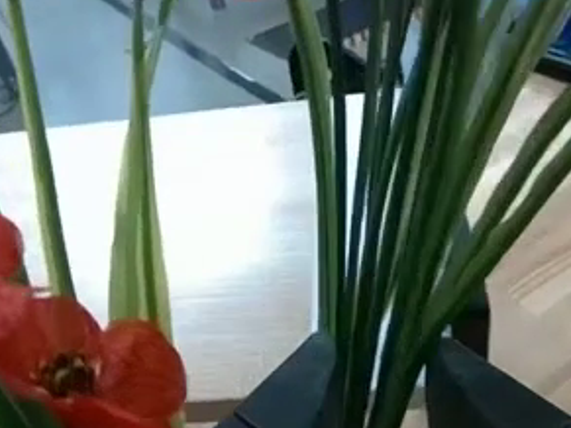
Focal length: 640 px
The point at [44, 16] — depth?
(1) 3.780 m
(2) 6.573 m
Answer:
1
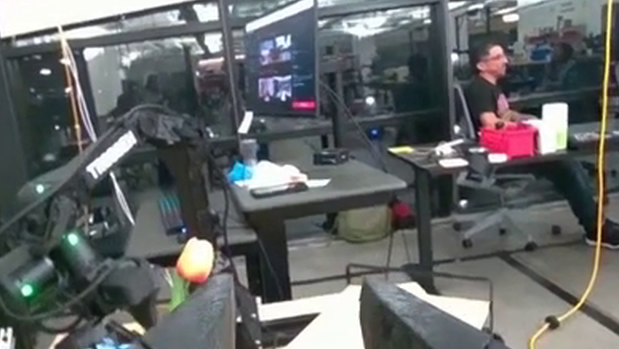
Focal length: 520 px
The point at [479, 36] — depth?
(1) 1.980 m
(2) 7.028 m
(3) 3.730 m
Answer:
3
